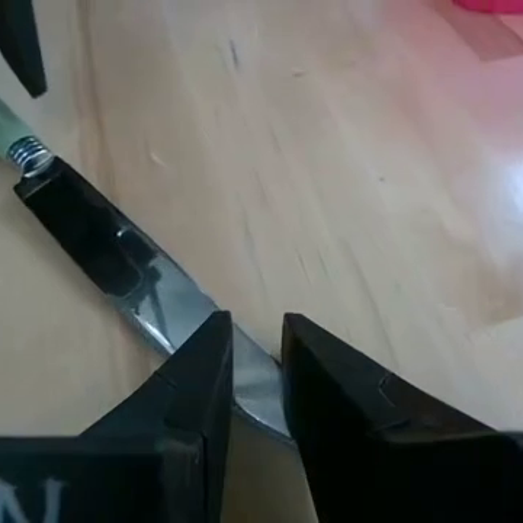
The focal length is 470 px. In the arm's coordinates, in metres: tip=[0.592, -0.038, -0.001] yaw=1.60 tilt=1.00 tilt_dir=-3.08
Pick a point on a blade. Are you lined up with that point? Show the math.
Blade: at (157, 297)
Spot straight below the gripper: (264, 339)
Error right in the image: about -0.023 m
Error up in the image: about 0.003 m
Image right, in the arm's axes = (cos(yaw), sin(yaw)) = (cos(1.60), sin(1.60)) = (-0.029, 1.000)
Image up, in the arm's axes = (-sin(yaw), cos(yaw)) = (-1.000, -0.029)
Move = error right * image right + error up * image up = -0.023 * (-0.029, 1.000) + 0.003 * (-1.000, -0.029) = (-0.002, -0.023) m
Target = tip + move = (0.592, -0.038) + (-0.002, -0.023) = (0.590, -0.061) m
Length of the move = sqrt((-0.002)^2 + (-0.023)^2) = 0.023 m
Lined up (within 0.02 m)? 0.023 >= 0.02, so no
